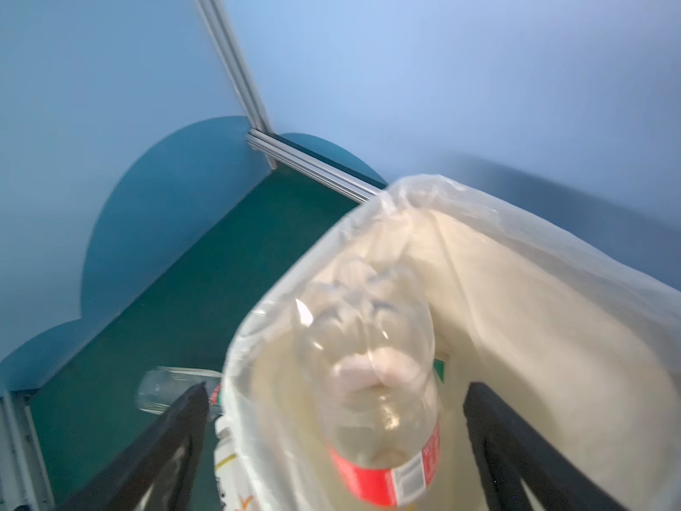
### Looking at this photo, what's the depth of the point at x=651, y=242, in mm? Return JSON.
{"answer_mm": 333}

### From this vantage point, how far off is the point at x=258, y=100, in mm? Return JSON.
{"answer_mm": 618}

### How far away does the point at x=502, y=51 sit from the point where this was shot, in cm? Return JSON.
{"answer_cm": 28.9}

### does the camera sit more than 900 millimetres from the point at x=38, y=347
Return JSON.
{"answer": false}

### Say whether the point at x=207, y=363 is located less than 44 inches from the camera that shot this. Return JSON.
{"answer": true}

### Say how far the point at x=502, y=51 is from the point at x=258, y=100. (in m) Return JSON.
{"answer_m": 0.499}

